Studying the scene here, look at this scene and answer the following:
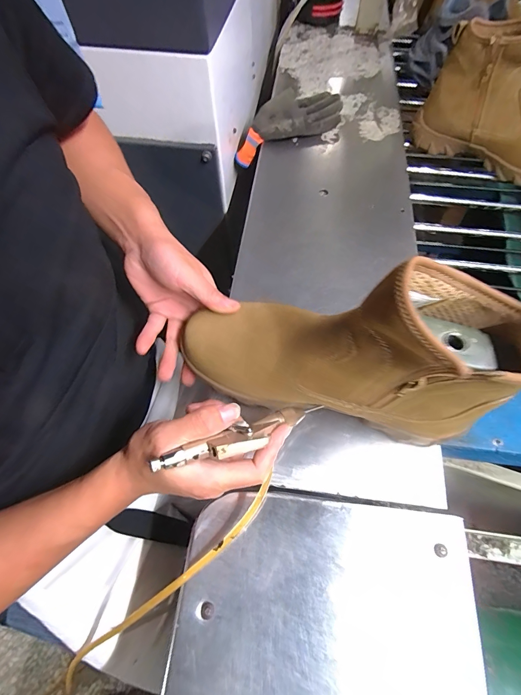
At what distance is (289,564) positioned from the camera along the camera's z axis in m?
0.280

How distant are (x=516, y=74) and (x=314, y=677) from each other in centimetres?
76.1

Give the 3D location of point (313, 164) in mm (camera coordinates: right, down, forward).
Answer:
(86, -298, 542)

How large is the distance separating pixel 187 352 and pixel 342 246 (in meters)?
0.285

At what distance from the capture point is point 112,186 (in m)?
0.334

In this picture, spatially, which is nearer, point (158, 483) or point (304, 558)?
point (158, 483)

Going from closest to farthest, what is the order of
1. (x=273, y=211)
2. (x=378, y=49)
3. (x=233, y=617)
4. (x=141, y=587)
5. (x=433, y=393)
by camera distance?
1. (x=433, y=393)
2. (x=233, y=617)
3. (x=141, y=587)
4. (x=273, y=211)
5. (x=378, y=49)

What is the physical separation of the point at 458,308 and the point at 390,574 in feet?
0.740

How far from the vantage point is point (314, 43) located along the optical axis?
768mm

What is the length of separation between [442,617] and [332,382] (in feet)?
0.665

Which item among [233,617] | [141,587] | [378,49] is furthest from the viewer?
[378,49]

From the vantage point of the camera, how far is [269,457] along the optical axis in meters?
0.254

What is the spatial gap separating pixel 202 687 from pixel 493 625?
25.8cm

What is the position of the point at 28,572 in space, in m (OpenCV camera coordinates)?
(-0.172, 0.166, 0.245)

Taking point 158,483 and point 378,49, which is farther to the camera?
point 378,49

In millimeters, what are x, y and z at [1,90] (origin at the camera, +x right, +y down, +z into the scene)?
(-151, -149, 193)

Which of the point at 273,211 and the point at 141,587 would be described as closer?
the point at 141,587

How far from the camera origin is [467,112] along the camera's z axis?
54.6cm

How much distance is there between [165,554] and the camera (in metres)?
0.398

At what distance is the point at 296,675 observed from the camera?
0.805ft

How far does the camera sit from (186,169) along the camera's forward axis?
1.776ft

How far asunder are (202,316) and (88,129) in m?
0.243

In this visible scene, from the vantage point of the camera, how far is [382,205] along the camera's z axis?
49.0 cm
